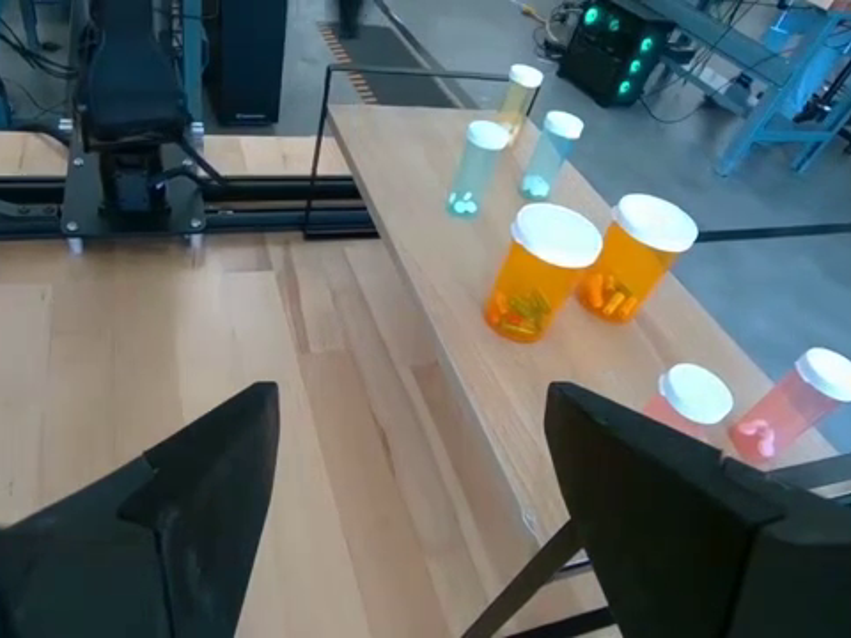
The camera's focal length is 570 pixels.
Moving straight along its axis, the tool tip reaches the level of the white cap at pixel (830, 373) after 5.4 inches.
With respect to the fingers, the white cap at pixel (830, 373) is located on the right.
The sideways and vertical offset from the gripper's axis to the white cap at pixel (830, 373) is 8.1 inches to the right and 2.4 inches down.
